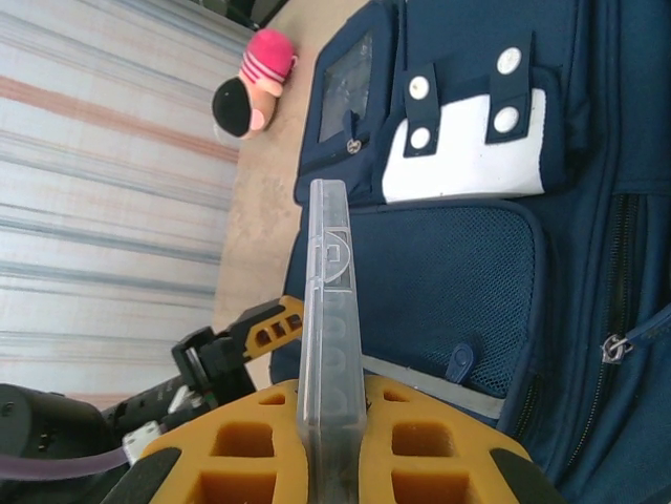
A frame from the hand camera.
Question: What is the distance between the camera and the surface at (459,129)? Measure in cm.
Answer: 24.4 centimeters

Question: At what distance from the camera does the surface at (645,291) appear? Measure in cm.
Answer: 17.2 centimeters

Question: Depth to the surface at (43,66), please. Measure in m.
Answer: 0.717 meters

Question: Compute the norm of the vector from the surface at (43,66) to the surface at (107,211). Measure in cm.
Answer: 27.0 centimeters

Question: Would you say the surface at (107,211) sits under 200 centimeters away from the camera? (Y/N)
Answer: Y

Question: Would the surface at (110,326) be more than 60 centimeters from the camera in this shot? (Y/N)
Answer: Y

